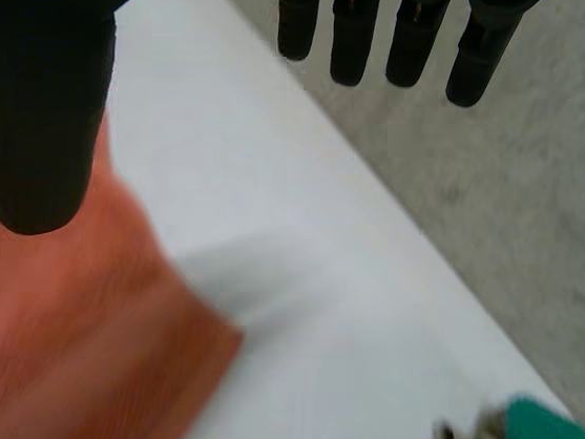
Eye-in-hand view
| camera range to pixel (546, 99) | 52.6cm. |
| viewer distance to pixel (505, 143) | 55.9cm. |
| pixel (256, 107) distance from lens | 55.3cm. |
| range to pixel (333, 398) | 31.3cm. |
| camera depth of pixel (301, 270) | 38.9cm. |
